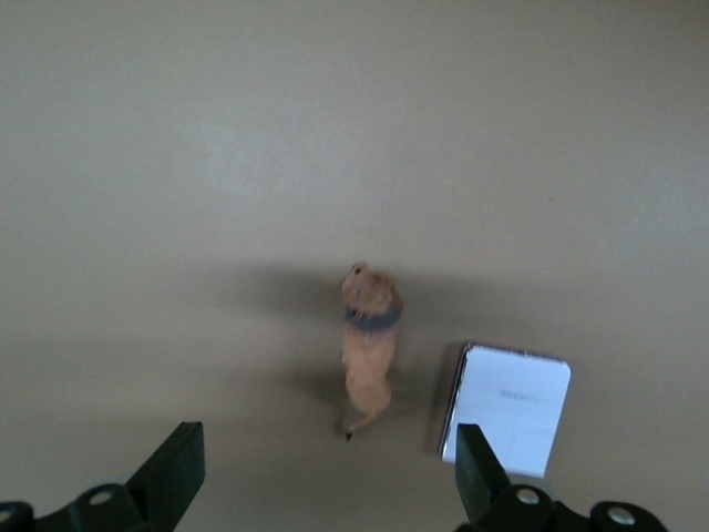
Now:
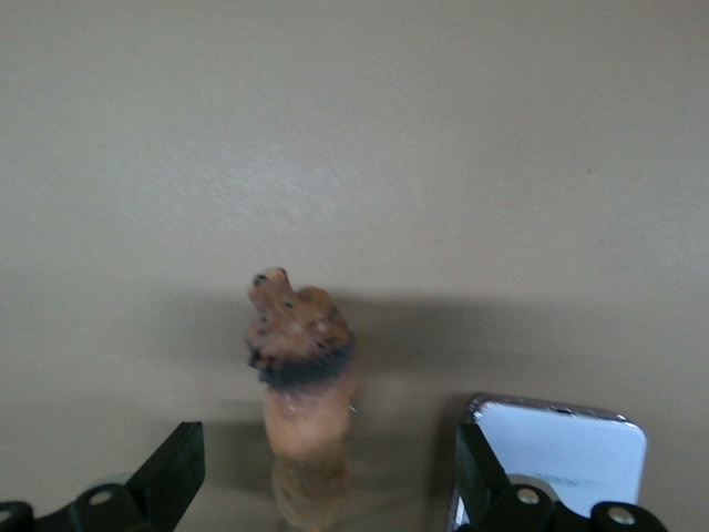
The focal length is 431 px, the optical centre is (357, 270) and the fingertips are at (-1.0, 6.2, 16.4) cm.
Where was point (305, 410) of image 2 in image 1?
[373, 345]
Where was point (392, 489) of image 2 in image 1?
[410, 400]
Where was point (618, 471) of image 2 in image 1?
[552, 390]
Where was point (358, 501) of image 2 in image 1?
[388, 407]
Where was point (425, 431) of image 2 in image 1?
[434, 364]
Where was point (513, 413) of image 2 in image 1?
[490, 355]
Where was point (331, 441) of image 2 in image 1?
[384, 363]
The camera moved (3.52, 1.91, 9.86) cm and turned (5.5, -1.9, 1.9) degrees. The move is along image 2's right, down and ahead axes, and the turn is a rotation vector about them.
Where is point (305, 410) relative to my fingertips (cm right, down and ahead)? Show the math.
Same point in image 1: (373, 345)
Lens distortion: small
With the camera's turn undone = (373, 345) rotated by (-5.5, 1.9, -1.9) degrees = (391, 388)
Disparity in x = 391 − 305 = 86 px
Pixels from centre = 391 − 357 = 34 px
Depth = (focal length × move right − pixels from centre × move ahead) ÷ disparity = (431 × 3.52 − 34 × 9.86) ÷ 86 = (1517.12 − 335.24) ÷ 86 = 1181.88 ÷ 86 = 13.7 cm
Right of the camera = (x − centre x) × depth ÷ focal length = (305 − 357) × 13.7 ÷ 431 = -1.7 cm
Down from the camera = (y − centre y) × depth ÷ focal length = (410 − 270) × 13.7 ÷ 431 = 4.5 cm
From the fingertips = (right, down, depth) − fingertips = (-1.7, 4.5, 13.7) − (-1.0, 6.2, 16.4) = (-0.7, -1.7, -2.7) cm
Between the fingers? no
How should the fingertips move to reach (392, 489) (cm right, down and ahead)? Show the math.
Same point in image 1: (410, 400)
Lens distortion: small
With the camera's turn undone = (410, 400) rotated by (-5.5, 1.9, -1.9) degrees = (432, 445)
Disparity in y = 445 − 489 = -44 px
Pixels from centre = 445 − 270 = 175 px
Depth = (focal length × move down − pixels from centre × move ahead) ÷ disparity = (431 × 1.91 − 175 × 9.86) ÷ (-44) = (823.21 − 1725.5) ÷ (-44) = -902.29 ÷ (-44) = 20.5 cm
Right of the camera = (x − centre x) × depth ÷ focal length = (392 − 357) × 20.5 ÷ 431 = 1.7 cm
Down from the camera = (y − centre y) × depth ÷ focal length = (489 − 270) × 20.5 ÷ 431 = 10.4 cm
From the fingertips = (right, down, depth) − fingertips = (1.7, 10.4, 20.5) − (-1.0, 6.2, 16.4) = (2.7, 4.2, 4.1) cm
Between the fingers? no
